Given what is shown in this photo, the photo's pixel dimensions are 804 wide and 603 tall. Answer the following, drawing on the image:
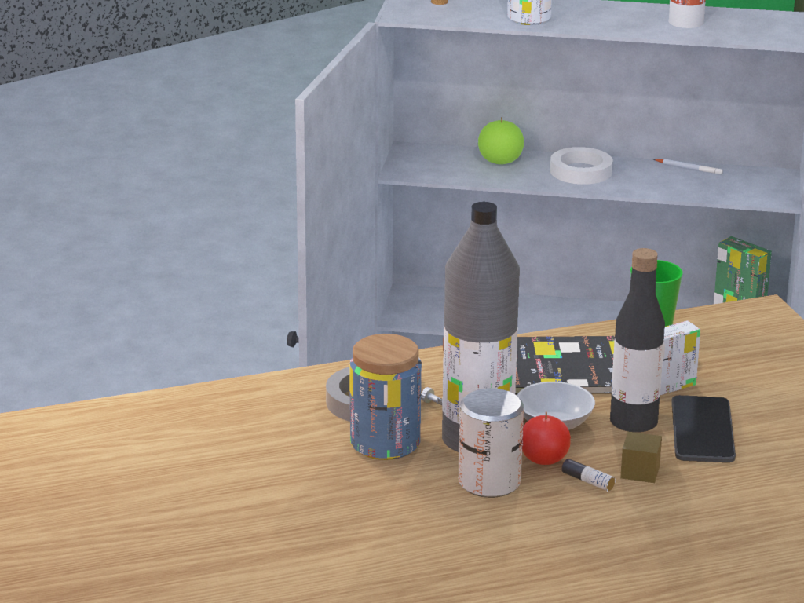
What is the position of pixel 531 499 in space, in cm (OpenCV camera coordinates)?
(15.2, 23.2, 253.1)

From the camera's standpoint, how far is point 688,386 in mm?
2772

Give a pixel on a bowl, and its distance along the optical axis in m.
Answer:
(557, 402), 2.714 m

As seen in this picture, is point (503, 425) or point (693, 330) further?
point (693, 330)

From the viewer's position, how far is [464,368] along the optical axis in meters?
2.568

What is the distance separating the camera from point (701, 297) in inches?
158.74

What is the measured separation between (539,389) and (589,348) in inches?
6.10

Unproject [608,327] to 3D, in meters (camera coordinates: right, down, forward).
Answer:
(0.278, 0.034, 2.918)

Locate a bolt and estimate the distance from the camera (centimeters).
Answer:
(430,396), 272.1 centimeters

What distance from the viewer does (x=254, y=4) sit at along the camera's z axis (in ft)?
20.432

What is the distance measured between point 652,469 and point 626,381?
133mm

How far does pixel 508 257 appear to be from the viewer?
2.528m

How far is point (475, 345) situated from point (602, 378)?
0.281m

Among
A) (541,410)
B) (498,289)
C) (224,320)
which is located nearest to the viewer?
(498,289)

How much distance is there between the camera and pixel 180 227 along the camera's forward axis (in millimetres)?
5038

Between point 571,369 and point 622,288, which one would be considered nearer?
point 571,369

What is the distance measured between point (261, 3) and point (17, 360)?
6.802 feet

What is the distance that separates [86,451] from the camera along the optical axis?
2619 mm

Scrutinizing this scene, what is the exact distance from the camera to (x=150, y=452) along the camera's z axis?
103.04 inches
